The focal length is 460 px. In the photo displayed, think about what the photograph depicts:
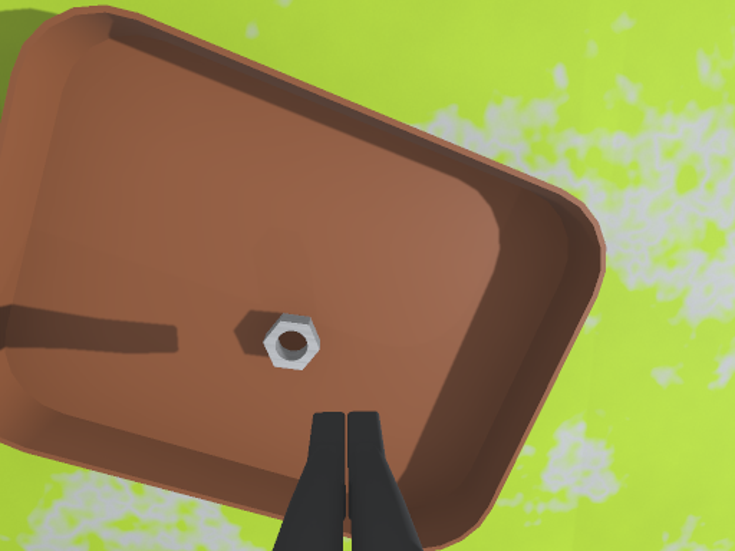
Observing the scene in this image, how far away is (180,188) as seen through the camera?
0.572 ft

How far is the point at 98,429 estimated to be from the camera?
190 mm

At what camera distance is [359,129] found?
0.17m

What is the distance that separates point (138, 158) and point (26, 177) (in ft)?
0.12

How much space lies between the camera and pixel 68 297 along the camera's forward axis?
0.18m

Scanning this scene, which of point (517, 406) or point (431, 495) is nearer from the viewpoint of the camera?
point (517, 406)

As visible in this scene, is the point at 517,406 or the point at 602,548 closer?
the point at 517,406

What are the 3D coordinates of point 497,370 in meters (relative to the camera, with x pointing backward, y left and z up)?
(-0.202, -0.057, -0.042)

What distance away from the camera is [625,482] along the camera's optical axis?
224 millimetres

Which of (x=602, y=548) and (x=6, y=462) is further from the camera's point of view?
(x=602, y=548)

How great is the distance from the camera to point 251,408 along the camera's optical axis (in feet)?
0.65

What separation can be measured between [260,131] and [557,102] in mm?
115

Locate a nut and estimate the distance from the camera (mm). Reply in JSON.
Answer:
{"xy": [286, 355], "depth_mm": 187}

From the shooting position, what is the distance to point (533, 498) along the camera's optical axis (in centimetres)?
22.2

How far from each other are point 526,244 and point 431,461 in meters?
0.11

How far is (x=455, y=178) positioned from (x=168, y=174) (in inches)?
4.31

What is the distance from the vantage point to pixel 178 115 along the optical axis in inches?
6.64

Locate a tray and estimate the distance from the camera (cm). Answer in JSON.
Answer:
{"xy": [247, 230], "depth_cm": 18.0}

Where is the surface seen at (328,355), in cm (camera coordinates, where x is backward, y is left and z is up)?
(-19.4, 1.7, -3.4)
